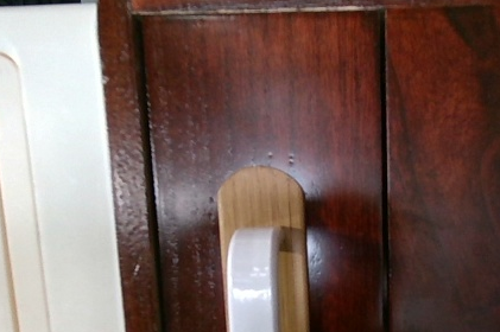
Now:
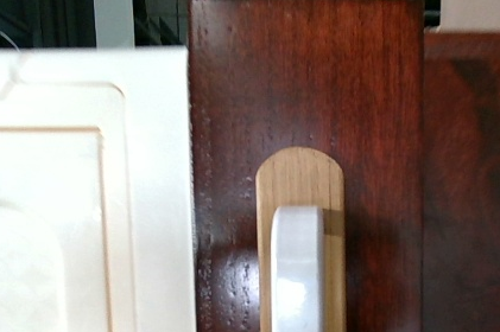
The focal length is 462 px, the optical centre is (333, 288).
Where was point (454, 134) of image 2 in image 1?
[449, 109]
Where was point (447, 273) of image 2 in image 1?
[442, 289]
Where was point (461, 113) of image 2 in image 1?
[458, 80]
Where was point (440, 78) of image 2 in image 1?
[429, 35]
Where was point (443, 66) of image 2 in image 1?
[433, 18]
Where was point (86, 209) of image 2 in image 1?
out of view
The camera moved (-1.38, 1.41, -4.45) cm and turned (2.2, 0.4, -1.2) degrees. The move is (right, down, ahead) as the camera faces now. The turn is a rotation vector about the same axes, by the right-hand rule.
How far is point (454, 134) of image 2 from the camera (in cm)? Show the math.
Same point in image 1: (449, 109)
Lens distortion: small
Without the rotation = (449, 109) rotated by (-2.2, -0.4, 1.2) degrees = (447, 132)
Disparity in x = 447 - 454 = -7 px, too small to triangulate
Depth by eye ~ 19.9 cm
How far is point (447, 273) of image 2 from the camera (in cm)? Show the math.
Same point in image 1: (442, 289)
Lens distortion: small
Without the rotation = (442, 289) rotated by (-2.2, -0.4, 1.2) degrees = (438, 309)
Disparity in y = 309 - 273 = 36 px
Pixels from centre = 309 - 288 = 21 px
Depth = (focal length * move down - pixels from centre * move ahead) / disparity = (462 * 1.41 - 21 * (-4.45)) / 36 = (651.42 - (-93.45)) / 36 = 744.87 / 36 = 20.7 cm
